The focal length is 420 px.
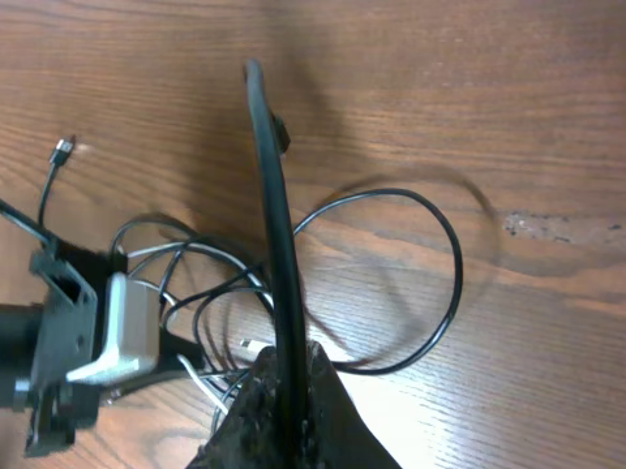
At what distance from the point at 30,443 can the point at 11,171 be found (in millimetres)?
400

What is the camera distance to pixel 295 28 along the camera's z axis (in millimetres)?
345

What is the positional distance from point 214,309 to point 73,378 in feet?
0.56

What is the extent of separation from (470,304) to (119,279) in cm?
22.3

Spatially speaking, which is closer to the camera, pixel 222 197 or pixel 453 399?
pixel 453 399

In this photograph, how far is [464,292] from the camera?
296mm

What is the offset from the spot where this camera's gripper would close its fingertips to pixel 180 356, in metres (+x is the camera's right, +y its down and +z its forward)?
(-0.082, 0.048, 0.184)

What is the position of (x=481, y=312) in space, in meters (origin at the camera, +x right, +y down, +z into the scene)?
(0.112, 0.052, 0.292)

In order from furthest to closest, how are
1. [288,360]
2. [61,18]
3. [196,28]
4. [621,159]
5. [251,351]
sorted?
[61,18] > [196,28] > [251,351] > [621,159] > [288,360]

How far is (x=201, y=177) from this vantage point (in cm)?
37.8

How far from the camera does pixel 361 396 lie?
0.32m

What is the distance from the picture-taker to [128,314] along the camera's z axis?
190 millimetres

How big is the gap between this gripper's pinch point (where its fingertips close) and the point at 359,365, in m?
0.24

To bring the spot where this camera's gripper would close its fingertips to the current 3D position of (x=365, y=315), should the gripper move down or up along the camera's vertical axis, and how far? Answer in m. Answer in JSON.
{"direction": "down", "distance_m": 0.027}

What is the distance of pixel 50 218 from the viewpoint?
0.46 m

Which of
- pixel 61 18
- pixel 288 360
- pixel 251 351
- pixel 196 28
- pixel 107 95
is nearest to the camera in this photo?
pixel 288 360

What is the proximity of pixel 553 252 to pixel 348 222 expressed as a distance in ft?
0.44

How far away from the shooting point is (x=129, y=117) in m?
0.41

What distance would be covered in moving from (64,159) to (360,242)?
0.34 meters

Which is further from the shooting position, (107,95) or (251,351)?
(107,95)

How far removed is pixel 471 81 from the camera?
0.30 metres

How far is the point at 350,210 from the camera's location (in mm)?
326

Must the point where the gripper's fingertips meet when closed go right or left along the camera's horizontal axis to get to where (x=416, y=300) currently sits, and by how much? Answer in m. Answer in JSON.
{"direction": "right", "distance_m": 0.081}

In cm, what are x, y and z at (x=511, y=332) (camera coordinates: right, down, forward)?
(12.9, 6.4, 28.5)

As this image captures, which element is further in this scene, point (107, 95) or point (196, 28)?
point (107, 95)

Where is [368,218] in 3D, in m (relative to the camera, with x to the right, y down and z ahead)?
(0.041, -0.012, 0.321)

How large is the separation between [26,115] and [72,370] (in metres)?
0.41
